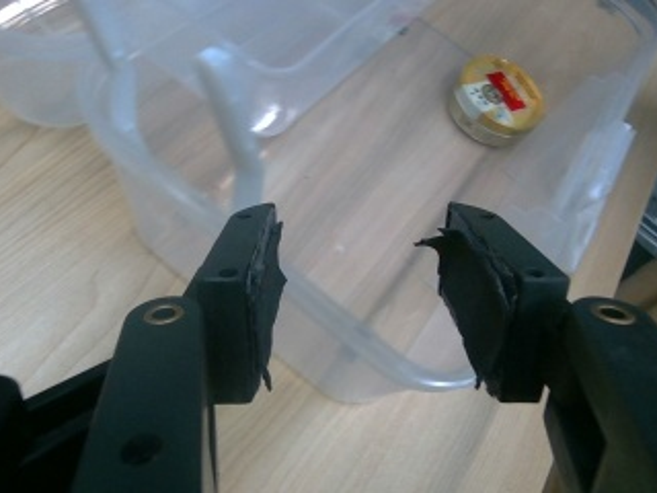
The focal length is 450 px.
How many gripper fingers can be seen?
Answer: Two gripper fingers can be seen.
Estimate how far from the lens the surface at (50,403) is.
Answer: 6.5 cm
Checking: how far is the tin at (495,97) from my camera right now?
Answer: 32.3 cm
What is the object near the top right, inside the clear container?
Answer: A small round tub with a gold lid
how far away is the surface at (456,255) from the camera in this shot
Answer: 10.3 cm
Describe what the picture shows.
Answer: A black gripper is held open above a clear plastic box on a light wooden surface, with a small round gold-lidded tub inside the box.
